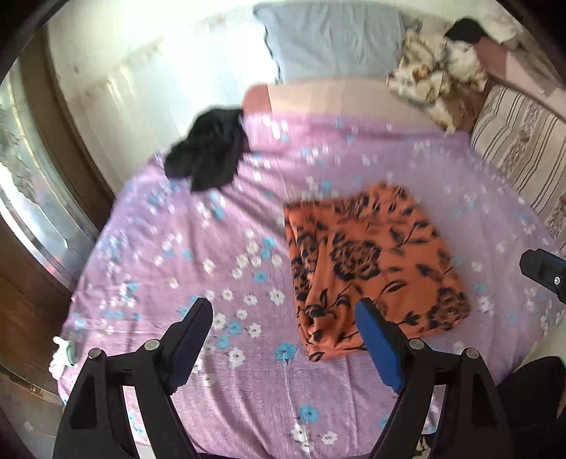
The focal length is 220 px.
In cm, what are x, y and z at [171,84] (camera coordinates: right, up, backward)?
(-46.8, 67.2, -64.4)

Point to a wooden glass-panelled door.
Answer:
(24, 197)

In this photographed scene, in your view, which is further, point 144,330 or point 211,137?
point 211,137

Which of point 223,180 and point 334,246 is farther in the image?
point 223,180

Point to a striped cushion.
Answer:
(520, 148)

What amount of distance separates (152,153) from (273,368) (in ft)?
3.577

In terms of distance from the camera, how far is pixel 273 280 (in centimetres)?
32.4

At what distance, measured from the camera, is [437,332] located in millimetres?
204

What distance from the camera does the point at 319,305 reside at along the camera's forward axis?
0.220m

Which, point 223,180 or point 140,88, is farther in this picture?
point 140,88

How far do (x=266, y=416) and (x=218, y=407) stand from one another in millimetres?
62

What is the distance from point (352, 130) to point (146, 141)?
92.9 centimetres

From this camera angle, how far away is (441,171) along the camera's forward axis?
44.3 centimetres

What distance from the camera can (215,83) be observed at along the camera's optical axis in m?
0.680

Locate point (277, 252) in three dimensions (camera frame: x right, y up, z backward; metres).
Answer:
(-0.007, -0.016, -0.359)

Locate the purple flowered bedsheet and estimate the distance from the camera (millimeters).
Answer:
[219, 268], 358 millimeters

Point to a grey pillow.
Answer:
(333,39)

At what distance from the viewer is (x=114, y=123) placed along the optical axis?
0.704 metres

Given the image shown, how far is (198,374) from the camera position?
23.4 cm

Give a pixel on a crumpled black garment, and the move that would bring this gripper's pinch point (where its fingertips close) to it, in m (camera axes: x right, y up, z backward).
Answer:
[208,152], offset (-0.209, 0.293, -0.424)

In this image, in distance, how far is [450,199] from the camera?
1.229ft

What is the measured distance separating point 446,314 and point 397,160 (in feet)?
1.485
